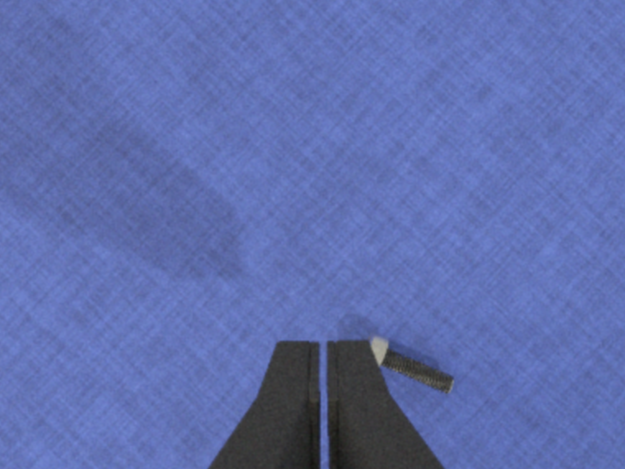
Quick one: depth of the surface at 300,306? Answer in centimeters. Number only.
19.5
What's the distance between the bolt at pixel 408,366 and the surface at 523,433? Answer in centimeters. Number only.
4.3
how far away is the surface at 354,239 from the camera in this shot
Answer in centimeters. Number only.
19.7
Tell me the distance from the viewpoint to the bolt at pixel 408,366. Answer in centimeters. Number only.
18.6
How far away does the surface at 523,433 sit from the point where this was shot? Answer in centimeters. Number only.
19.3
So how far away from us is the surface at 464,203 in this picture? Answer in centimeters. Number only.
19.8
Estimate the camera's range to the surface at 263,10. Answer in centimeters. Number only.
20.2
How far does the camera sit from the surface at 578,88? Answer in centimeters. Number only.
20.2
